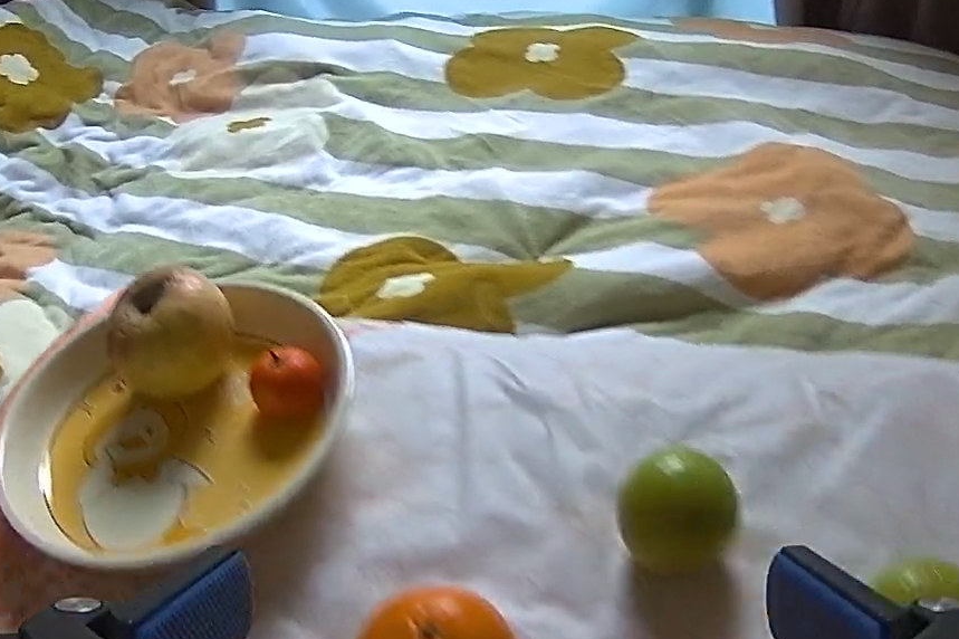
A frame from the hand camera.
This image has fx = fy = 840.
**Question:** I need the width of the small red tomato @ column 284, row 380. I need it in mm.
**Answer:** about 38 millimetres

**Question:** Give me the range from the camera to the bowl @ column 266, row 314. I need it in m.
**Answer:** about 0.463 metres

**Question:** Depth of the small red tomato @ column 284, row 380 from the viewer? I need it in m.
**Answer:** about 0.411 metres

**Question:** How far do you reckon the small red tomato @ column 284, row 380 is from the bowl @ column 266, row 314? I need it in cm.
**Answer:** about 6.7 centimetres

